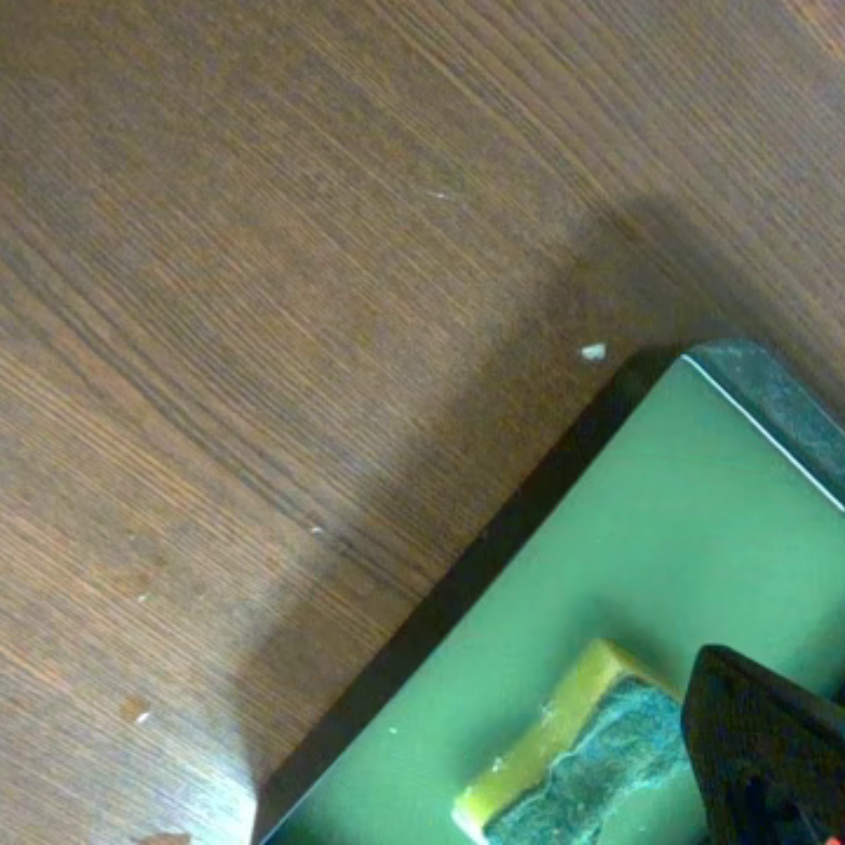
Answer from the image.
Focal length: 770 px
In the tool frame, the sponge seen at (599, 749) is offset from the fingertips by 11.0cm right, 17.0cm down and 13.7cm forward.
